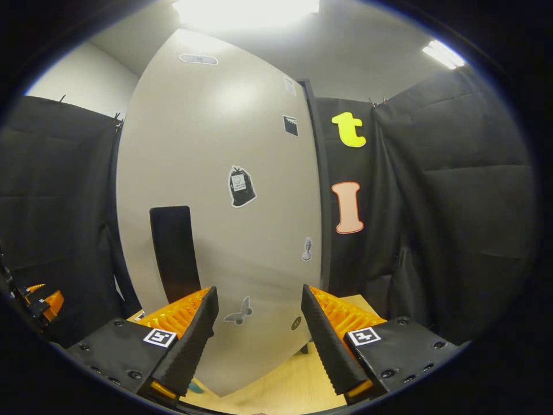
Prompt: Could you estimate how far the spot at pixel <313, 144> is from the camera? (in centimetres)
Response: around 36.6 cm

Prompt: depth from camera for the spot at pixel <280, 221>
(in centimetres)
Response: around 26.7 cm

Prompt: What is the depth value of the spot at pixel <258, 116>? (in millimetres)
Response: around 236 mm

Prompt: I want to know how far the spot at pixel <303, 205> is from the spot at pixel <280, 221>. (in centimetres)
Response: around 7.3 cm

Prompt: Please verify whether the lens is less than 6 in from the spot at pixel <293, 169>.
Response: no

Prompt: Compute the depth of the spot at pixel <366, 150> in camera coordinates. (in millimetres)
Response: around 939 mm

